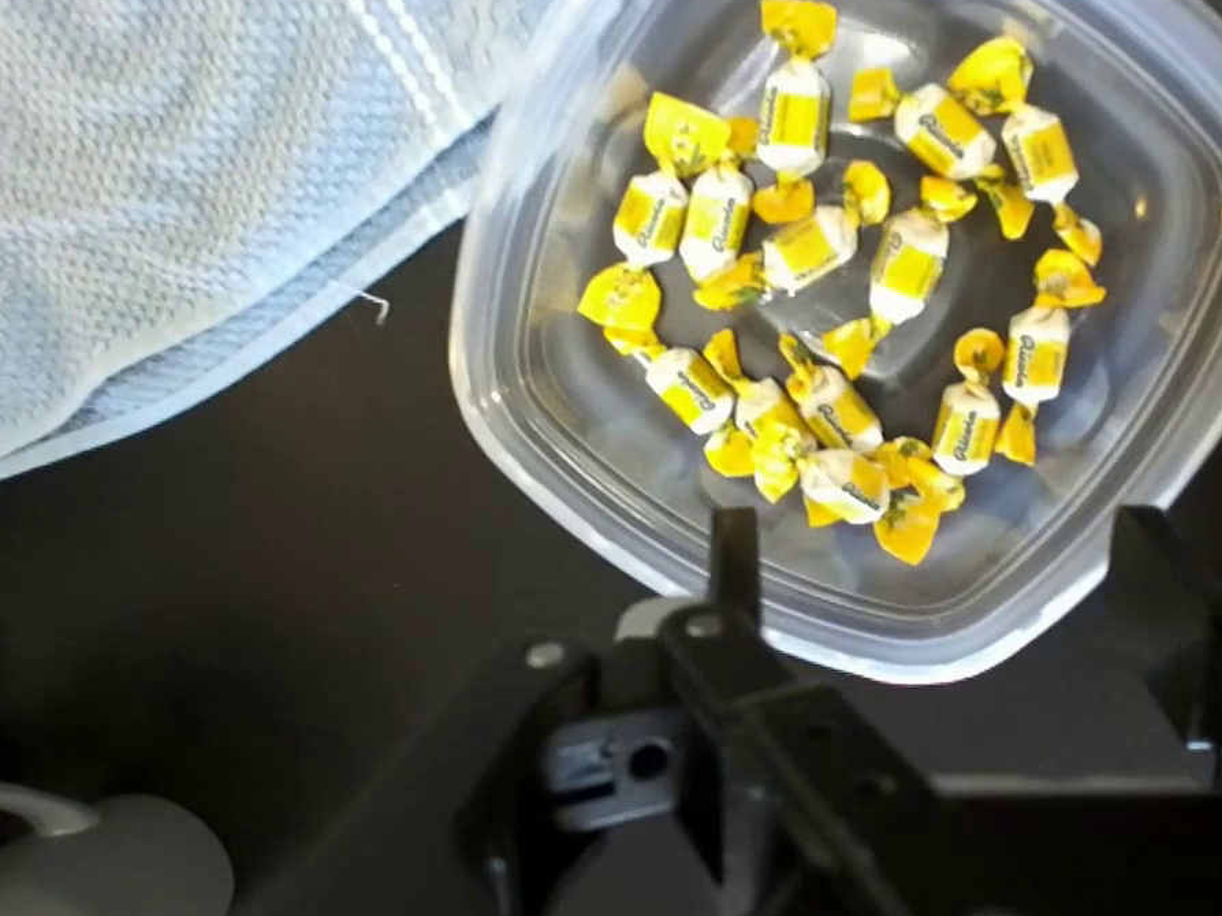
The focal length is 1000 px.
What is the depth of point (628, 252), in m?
0.27
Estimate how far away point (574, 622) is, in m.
0.32
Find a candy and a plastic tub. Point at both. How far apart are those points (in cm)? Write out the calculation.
Candy: pixel (800, 23), depth ≈ 24.9 cm
Plastic tub: pixel (1188, 136), depth ≈ 21.8 cm
Difference in the image plane ≈ 9.2 cm
Depth difference = 24.9 − 21.8 = 3.1 cm
Total distance = √(difference in the image plane² + depth difference²) = √(9.2² + 3.1²) = 9.7 cm
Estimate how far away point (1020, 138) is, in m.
0.24
